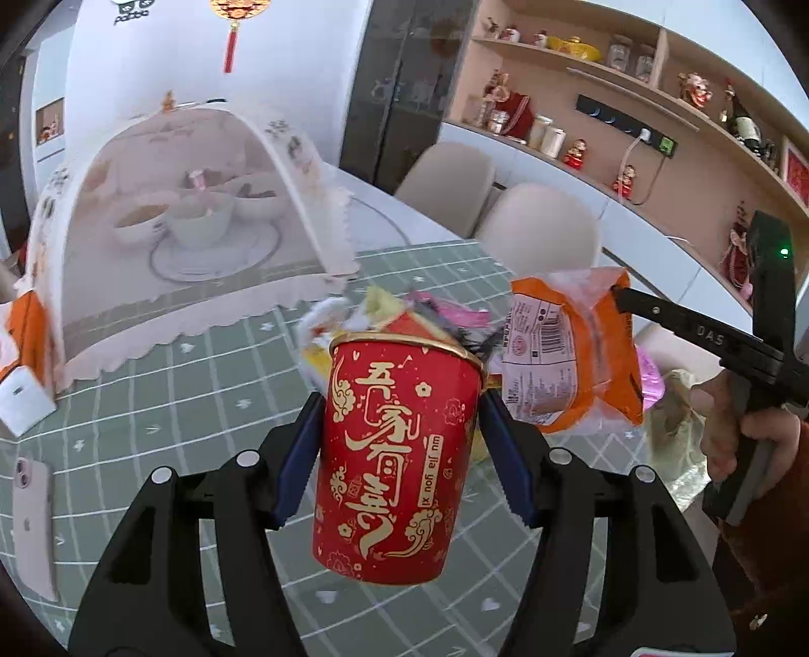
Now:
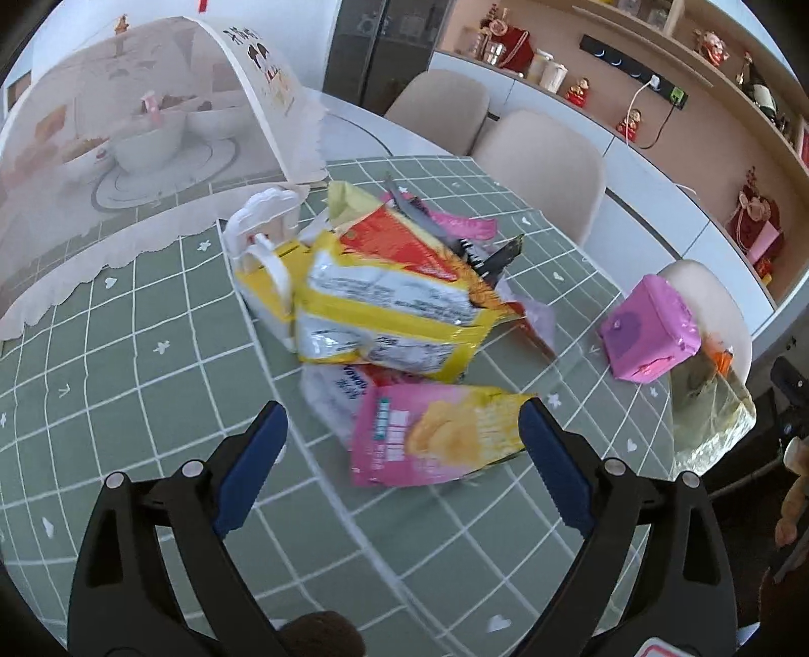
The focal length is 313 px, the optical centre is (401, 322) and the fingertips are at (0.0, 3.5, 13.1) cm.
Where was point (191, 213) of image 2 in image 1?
[253, 297]
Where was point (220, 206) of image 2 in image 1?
[276, 294]
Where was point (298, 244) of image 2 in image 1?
[345, 332]
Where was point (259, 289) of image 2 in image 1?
[319, 365]
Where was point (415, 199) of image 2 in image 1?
[429, 299]
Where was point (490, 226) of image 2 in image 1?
[486, 316]
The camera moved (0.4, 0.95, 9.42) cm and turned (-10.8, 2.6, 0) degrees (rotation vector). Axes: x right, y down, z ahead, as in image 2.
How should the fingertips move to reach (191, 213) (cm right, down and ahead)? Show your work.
Same point in image 1: (253, 297)
Lens distortion: too large to triangulate
Depth ≈ 23.5 cm
Right of the camera ≈ -20.1 cm
Down from the camera ≈ -10.5 cm
Offset = (right, down, depth) - fingertips = (-20.1, -10.5, 23.5) - (0.0, 3.5, 13.1) = (-20.1, -14.0, 10.4) cm
Would the fingertips close on that exact spot? no
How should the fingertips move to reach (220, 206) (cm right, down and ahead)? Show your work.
Same point in image 1: (276, 294)
Lens distortion: too large to triangulate
Depth ≈ 25.2 cm
Right of the camera ≈ -17.7 cm
Down from the camera ≈ -11.3 cm
Offset = (right, down, depth) - fingertips = (-17.7, -11.3, 25.2) - (0.0, 3.5, 13.1) = (-17.7, -14.8, 12.1) cm
Would the fingertips close on that exact spot? no
